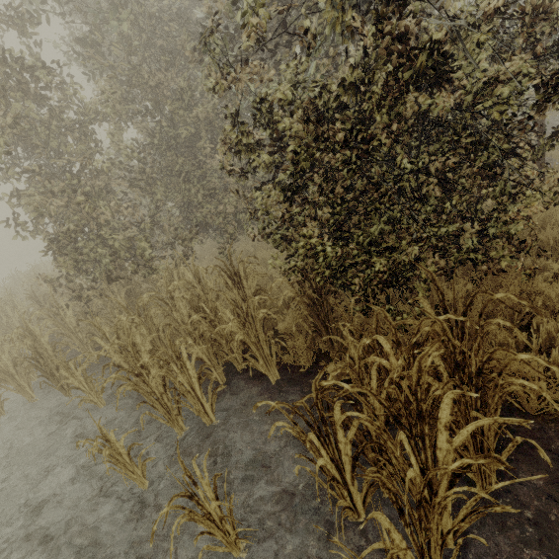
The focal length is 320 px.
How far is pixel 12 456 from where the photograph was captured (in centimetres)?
554

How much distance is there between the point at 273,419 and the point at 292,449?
595 mm

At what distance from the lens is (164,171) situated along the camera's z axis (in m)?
8.92

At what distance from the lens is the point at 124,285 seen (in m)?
8.35

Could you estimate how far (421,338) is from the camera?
14.5ft

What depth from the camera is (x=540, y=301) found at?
3.75 meters

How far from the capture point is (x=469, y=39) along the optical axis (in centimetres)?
299

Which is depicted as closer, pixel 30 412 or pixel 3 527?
pixel 3 527

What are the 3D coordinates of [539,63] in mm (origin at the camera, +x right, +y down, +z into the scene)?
(2862, -2368, 3633)

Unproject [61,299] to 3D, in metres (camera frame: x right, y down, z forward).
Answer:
(-5.26, 0.50, 7.49)

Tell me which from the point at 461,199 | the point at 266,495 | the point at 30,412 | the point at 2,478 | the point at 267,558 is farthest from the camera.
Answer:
the point at 30,412

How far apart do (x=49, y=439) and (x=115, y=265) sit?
3926 mm

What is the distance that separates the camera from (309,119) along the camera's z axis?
2.49 meters

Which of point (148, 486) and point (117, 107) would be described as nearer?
point (148, 486)

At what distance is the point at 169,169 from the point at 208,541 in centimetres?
850

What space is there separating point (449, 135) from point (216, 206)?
22.8 feet

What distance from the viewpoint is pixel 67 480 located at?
15.0 feet

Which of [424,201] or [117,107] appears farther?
[117,107]

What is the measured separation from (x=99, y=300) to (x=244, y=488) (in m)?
5.85

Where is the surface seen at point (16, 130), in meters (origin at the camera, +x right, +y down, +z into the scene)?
(-4.71, -2.64, 5.65)

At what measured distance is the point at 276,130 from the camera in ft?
11.1

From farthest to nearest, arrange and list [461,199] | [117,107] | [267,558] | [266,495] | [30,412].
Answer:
[117,107], [30,412], [461,199], [266,495], [267,558]

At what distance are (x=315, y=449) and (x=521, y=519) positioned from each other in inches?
68.1
